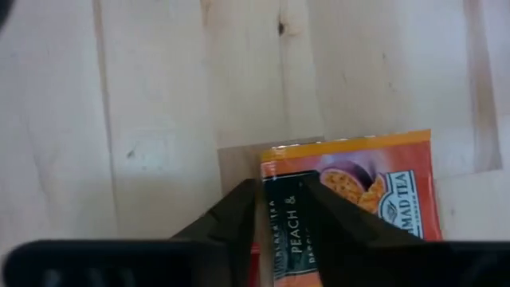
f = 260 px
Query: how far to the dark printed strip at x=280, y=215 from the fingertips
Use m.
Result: 0.019 m
